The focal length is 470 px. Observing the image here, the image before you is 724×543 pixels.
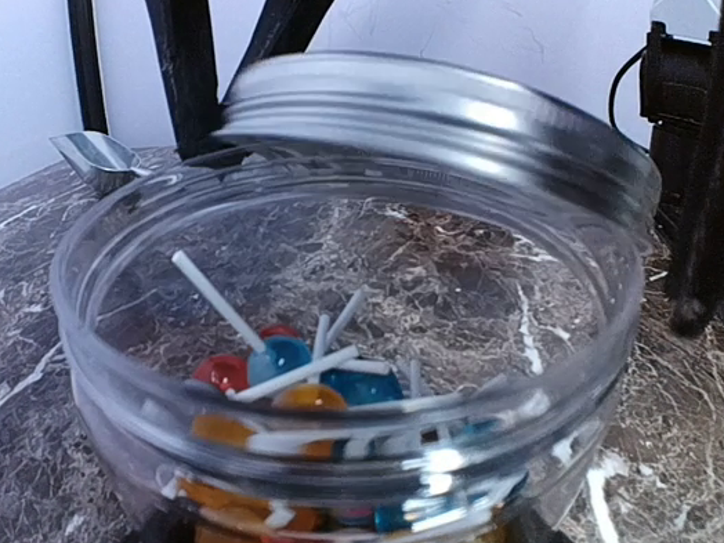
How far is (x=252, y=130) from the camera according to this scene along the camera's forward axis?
0.087 m

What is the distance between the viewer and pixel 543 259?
26.8cm

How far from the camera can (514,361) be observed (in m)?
0.188

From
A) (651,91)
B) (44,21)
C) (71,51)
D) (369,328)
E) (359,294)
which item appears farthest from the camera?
(71,51)

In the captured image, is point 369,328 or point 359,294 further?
point 359,294

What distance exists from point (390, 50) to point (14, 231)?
0.470 meters

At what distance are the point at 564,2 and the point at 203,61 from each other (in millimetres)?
555

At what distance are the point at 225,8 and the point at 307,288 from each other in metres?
0.514

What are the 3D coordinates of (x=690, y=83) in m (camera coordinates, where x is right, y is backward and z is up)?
(0.246, -0.277, 0.139)

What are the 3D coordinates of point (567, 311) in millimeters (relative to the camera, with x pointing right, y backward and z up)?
(101, -219, -19)

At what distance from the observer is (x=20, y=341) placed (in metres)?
0.196

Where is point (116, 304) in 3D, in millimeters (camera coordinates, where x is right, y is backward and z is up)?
(-130, -229, -17)

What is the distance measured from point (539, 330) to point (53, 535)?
0.208 metres

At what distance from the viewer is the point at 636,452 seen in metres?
0.139

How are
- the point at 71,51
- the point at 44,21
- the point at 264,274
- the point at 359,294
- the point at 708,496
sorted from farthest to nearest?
the point at 71,51
the point at 44,21
the point at 264,274
the point at 359,294
the point at 708,496

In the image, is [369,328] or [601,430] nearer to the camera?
[601,430]

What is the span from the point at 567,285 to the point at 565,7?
1.398ft

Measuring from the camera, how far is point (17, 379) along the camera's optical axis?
0.172 m

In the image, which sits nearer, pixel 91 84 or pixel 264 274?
pixel 264 274

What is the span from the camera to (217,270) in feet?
0.862

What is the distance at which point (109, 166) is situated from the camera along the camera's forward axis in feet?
1.249

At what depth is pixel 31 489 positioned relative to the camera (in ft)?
0.399

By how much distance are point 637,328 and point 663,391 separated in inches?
1.73
